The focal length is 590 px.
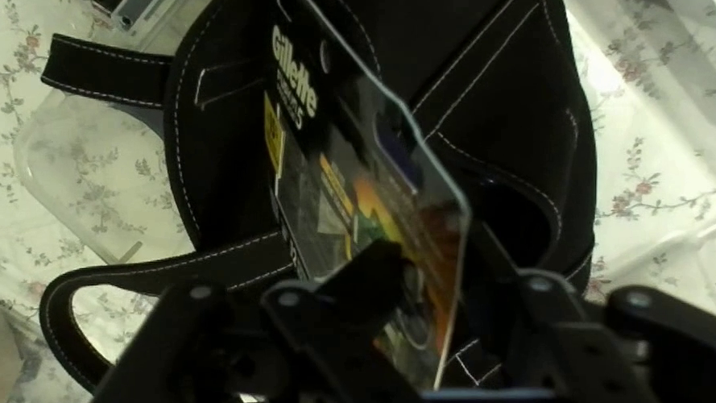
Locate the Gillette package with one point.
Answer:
(354, 170)

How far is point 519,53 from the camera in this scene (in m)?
0.482

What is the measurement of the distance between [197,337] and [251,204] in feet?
0.858

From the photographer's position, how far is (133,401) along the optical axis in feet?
0.298

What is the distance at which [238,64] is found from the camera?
0.337m

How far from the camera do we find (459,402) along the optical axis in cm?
9.2

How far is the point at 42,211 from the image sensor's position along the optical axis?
713 mm

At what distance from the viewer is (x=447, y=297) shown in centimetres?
14.6

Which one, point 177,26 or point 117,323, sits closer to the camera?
point 177,26

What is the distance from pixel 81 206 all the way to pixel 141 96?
1.401 ft

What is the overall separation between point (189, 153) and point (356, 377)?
26.8cm

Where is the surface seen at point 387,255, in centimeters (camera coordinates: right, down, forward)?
(0.7, 1.3, 14.8)

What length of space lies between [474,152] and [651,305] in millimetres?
297

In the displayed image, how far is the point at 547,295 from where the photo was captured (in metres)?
0.126

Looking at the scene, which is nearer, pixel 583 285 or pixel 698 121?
pixel 583 285

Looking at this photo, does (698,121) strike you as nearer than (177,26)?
No

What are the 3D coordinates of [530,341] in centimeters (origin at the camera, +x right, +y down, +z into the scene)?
(3.0, 2.5, 10.7)

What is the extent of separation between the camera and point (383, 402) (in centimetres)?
8.6
